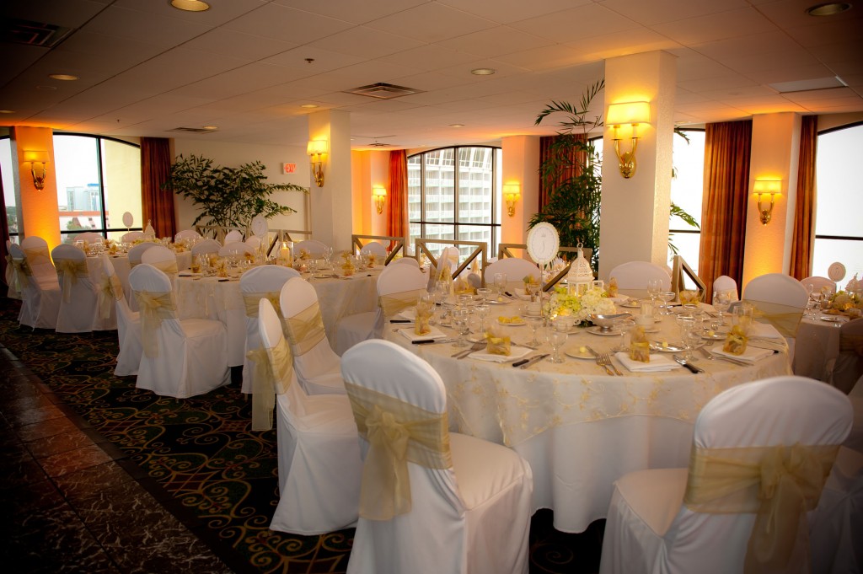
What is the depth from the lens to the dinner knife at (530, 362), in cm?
256.8
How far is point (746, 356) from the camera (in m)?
2.62
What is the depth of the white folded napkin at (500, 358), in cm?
263.9
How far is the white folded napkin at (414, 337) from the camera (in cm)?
299.2
